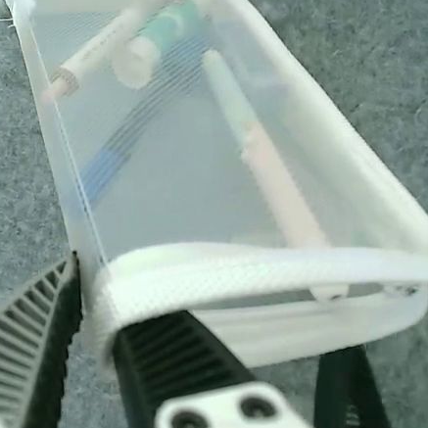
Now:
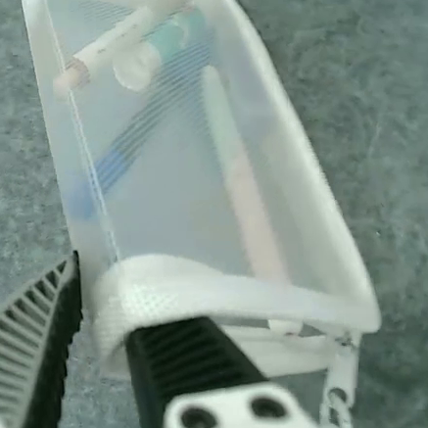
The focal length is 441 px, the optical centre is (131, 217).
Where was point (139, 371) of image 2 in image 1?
on the gripper
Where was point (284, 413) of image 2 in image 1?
on the gripper
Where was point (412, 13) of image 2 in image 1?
out of view
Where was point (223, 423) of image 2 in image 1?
on the gripper
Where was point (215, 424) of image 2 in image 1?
on the gripper
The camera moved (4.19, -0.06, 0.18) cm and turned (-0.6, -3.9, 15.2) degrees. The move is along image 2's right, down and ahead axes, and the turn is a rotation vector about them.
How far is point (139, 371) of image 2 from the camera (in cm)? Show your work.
Match in image 1: it moves with the camera, so can't triangulate
Estimated depth ≈ 9.2 cm
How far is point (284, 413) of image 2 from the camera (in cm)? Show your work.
Match in image 1: it moves with the camera, so can't triangulate
Estimated depth ≈ 7.2 cm
